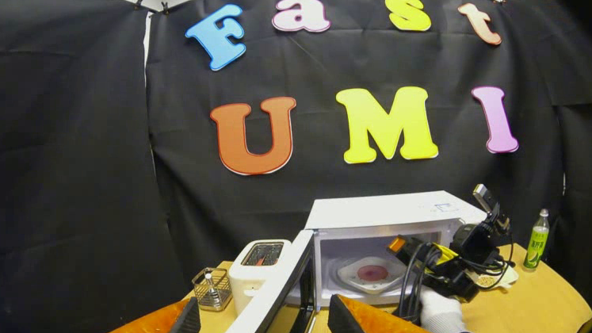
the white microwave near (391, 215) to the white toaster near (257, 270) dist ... 297 mm
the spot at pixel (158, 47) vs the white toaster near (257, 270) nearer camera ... the white toaster near (257, 270)
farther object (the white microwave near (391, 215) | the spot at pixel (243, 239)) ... the spot at pixel (243, 239)
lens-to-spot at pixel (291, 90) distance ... 841 mm
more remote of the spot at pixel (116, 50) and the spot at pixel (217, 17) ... the spot at pixel (217, 17)
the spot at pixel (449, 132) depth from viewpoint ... 771 mm
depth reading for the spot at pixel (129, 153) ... 725 mm
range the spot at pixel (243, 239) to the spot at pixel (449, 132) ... 842 mm
